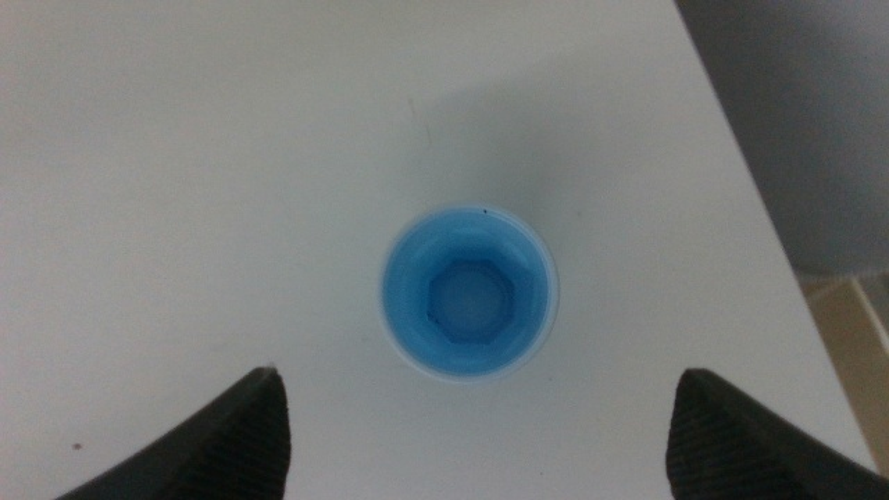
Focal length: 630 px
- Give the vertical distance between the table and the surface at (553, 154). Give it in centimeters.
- Roughly 0.0 centimeters.
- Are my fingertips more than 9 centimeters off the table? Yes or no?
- Yes.
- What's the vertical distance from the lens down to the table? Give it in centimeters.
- Roughly 31.8 centimeters.
